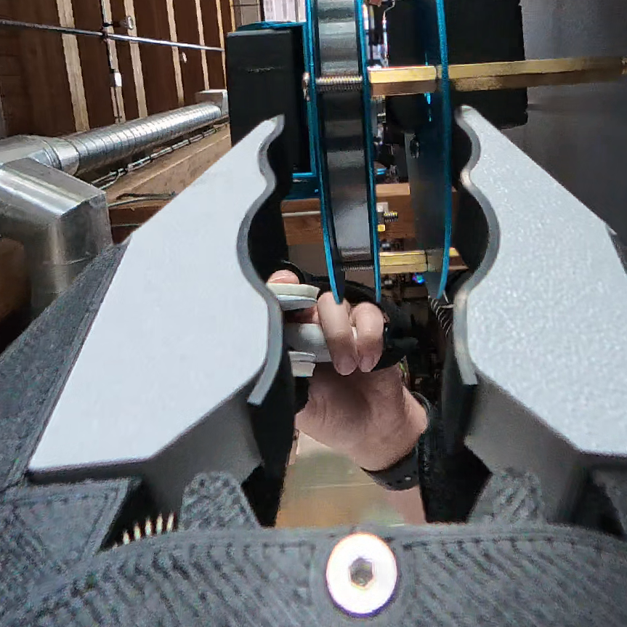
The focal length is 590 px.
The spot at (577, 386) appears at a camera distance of 7cm.
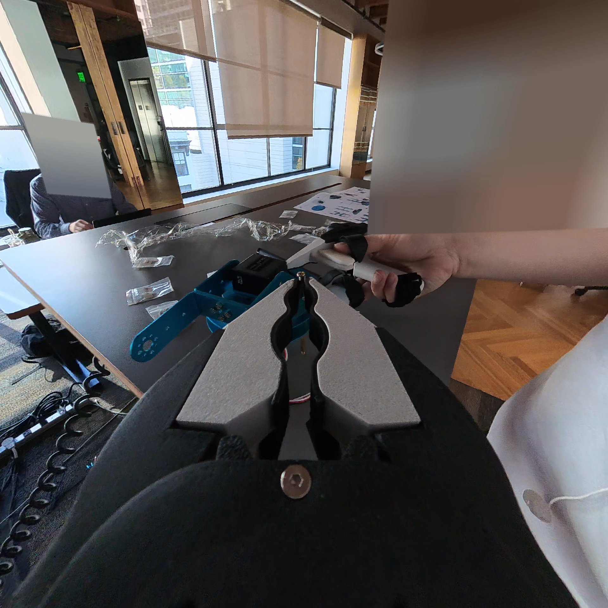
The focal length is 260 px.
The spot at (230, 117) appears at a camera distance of 379cm.
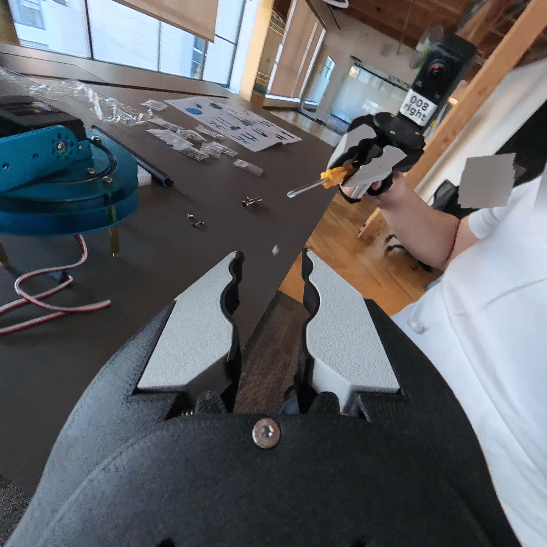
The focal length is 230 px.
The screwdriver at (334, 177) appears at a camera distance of 22cm.
